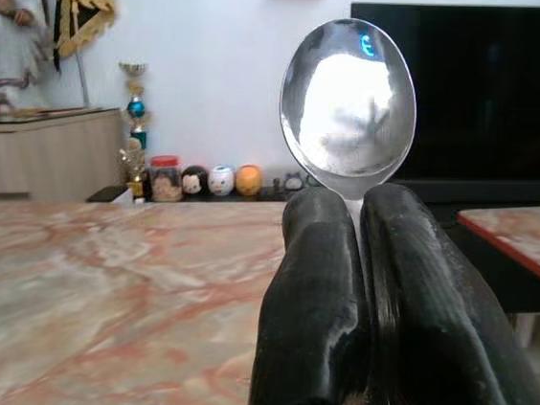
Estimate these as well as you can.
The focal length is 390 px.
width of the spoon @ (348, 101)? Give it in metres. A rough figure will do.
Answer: 0.04
